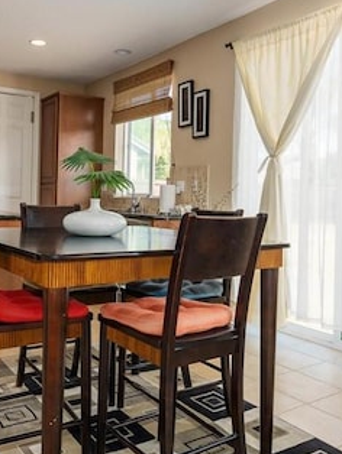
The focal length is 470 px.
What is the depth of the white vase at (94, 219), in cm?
196.3
